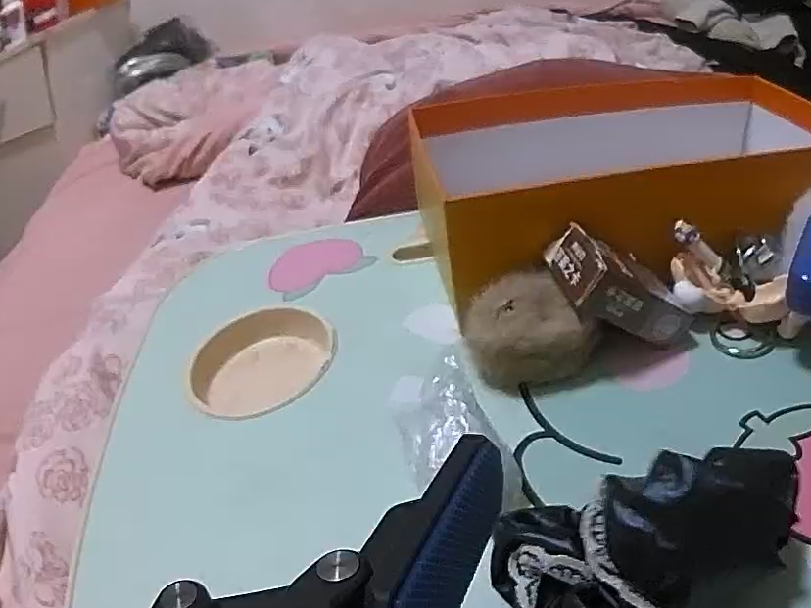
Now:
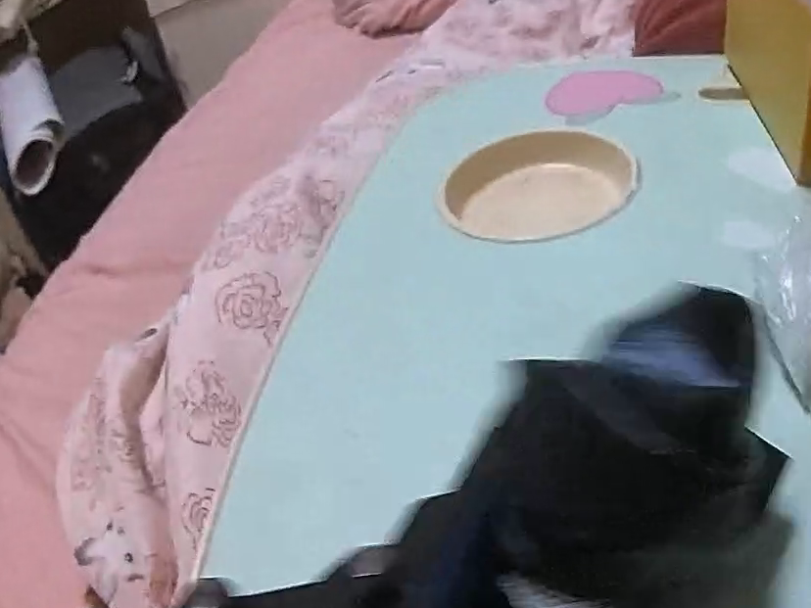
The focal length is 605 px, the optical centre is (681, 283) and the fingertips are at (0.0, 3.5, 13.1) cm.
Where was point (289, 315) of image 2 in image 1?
[90, 495]
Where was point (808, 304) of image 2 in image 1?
[426, 457]
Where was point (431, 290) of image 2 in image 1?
[186, 465]
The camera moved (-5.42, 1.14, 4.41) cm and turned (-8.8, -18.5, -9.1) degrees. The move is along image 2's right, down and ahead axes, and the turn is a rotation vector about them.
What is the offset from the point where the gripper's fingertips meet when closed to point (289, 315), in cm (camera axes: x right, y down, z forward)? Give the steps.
Same point in image 1: (90, 495)
Lens distortion: too large to triangulate
Depth ≈ 16.9 cm
Right of the camera ≈ -12.9 cm
Down from the camera ≈ 1.1 cm
From the fingertips = (right, down, depth) - fingertips = (-12.9, 1.1, 16.9) - (0.0, 3.5, 13.1) = (-12.9, -2.4, 3.8) cm
Between the fingers? no
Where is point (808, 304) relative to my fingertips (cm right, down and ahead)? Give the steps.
Same point in image 1: (426, 457)
Lens distortion: too large to triangulate
Depth ≈ 13.9 cm
Right of the camera = (x - centre x) * depth / focal length = (808 - 681) * 13.9 / 605 = 2.9 cm
Down from the camera = (y - centre y) * depth / focal length = (304 - 283) * 13.9 / 605 = 0.5 cm
From the fingertips = (right, down, depth) - fingertips = (2.9, 0.5, 13.9) - (0.0, 3.5, 13.1) = (2.9, -3.0, 0.8) cm
Between the fingers? no
